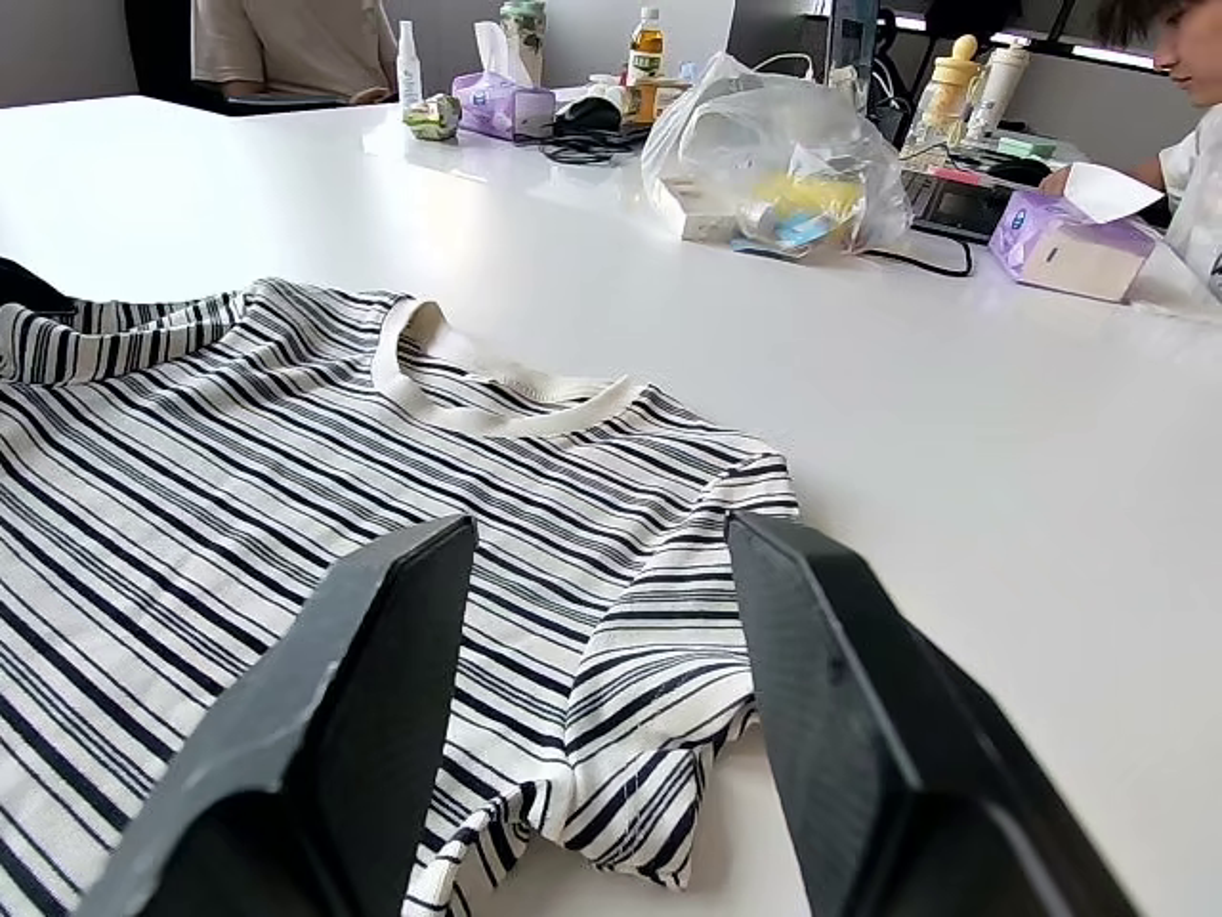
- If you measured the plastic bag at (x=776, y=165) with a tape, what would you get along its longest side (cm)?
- 27.3 centimetres
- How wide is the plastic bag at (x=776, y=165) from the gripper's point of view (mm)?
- 167 millimetres
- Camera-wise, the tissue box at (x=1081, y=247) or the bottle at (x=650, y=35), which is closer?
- The tissue box
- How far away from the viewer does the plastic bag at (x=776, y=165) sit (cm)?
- 58.3 centimetres
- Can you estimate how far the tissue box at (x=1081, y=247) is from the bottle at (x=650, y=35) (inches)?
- 32.7 inches
